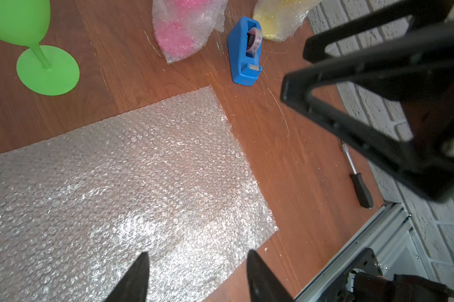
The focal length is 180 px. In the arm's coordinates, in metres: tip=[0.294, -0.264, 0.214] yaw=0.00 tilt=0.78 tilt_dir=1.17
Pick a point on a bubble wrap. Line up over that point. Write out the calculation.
Bubble wrap: pixel (144, 181)
Going straight down, the gripper lands at: (154, 219)
Offset right in the image ≈ -0.018 m
Offset up in the image ≈ 0.053 m
Image right, in the arm's axes = (cos(yaw), sin(yaw)) = (cos(0.00), sin(0.00)) = (1.000, 0.000)
Image up, in the arm's axes = (-sin(yaw), cos(yaw)) = (0.000, 1.000)
Move = offset right × image right + offset up × image up = -0.018 × (1.000, 0.000) + 0.053 × (0.000, 1.000) = (-0.018, 0.053) m
Goal = tip + move = (0.294, -0.264) + (-0.018, 0.053) = (0.276, -0.211) m
Length of the move = √((-0.018)² + 0.053²) = 0.056 m
Lined up to begin with (within 0.02 m)? 0.056 ≥ 0.02, so no
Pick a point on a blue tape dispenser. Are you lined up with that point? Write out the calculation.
Blue tape dispenser: pixel (245, 35)
Going straight down, the gripper lands at: (154, 219)
Offset right in the image ≈ 0.147 m
Offset up in the image ≈ 0.315 m
Image right, in the arm's axes = (cos(yaw), sin(yaw)) = (cos(0.00), sin(0.00)) = (1.000, 0.000)
Image up, in the arm's axes = (-sin(yaw), cos(yaw)) = (0.000, 1.000)
Move = offset right × image right + offset up × image up = 0.147 × (1.000, 0.000) + 0.315 × (0.000, 1.000) = (0.147, 0.315) m
Goal = tip + move = (0.294, -0.264) + (0.147, 0.315) = (0.441, 0.051) m
Length of the move = √(0.147² + 0.315²) = 0.348 m
Lined up (within 0.02 m)? 0.348 ≥ 0.02, so no
